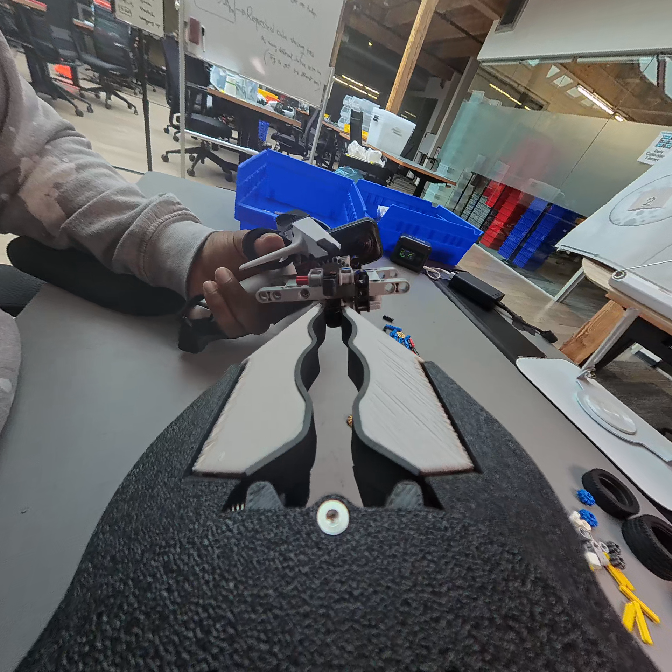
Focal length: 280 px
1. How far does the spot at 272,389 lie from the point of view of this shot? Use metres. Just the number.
0.085
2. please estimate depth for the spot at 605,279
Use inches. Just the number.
14.8
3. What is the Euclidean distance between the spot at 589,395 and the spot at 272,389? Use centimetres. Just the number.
51.4
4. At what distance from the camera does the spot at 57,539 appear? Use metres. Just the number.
0.142
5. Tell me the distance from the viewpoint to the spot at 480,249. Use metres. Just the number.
4.764
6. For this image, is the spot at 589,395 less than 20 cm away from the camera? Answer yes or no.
no
